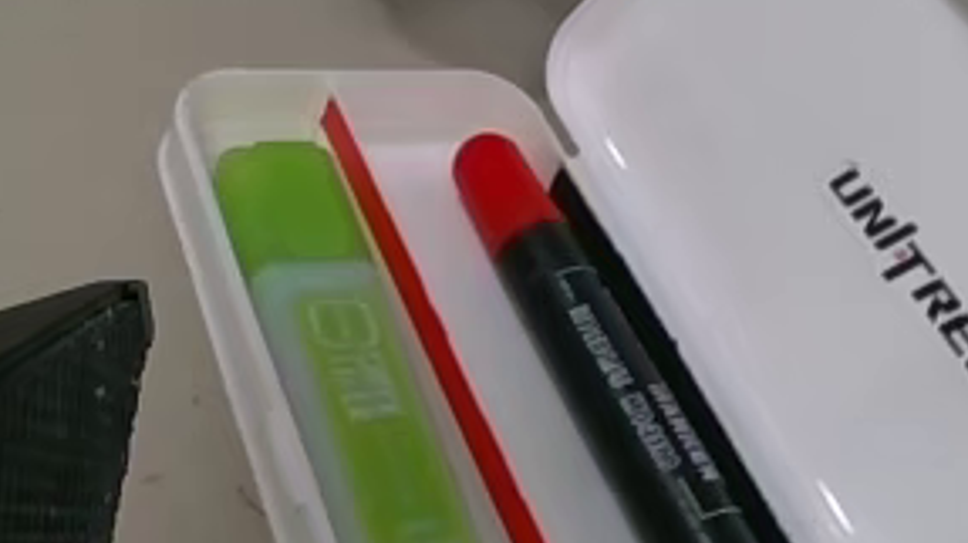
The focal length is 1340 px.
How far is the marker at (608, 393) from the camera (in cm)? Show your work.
Actual size ≈ 1.7 cm
Edges: (575, 412), (655, 368)
Size in the image = √((655 - 575)² + (412 - 368)²) = 91 px
Depth = focal length · actual size / size in the image = 1340 · 1.7 / 91 = 25.0 cm
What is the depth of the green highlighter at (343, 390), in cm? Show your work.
Actual size ≈ 2.4 cm
Edges: (290, 409), (408, 367)
Size in the image = √((408 - 290)² + (409 - 367)²) = 125 px
Depth = focal length · actual size / size in the image = 1340 · 2.4 / 125 = 25.7 cm
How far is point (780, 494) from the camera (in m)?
0.245
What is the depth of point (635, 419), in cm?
24.4
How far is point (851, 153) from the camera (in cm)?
25.8
